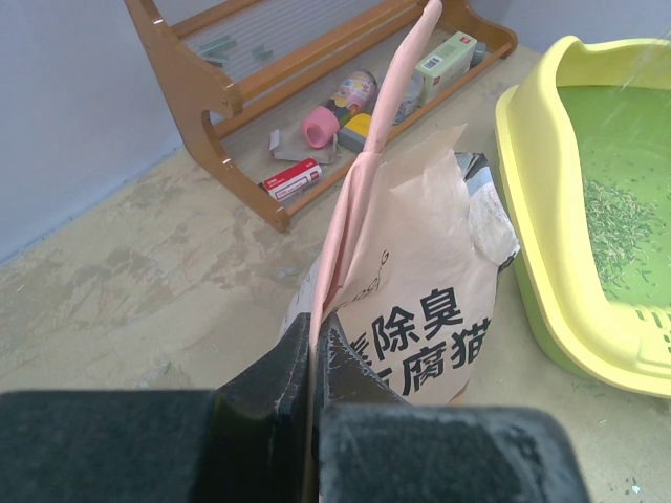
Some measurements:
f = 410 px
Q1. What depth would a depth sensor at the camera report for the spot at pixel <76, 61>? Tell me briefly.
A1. The depth is 0.412 m.

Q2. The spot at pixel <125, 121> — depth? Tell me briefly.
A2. Looks like 0.487 m.

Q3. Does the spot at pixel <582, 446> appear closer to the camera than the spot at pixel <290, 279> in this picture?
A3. Yes.

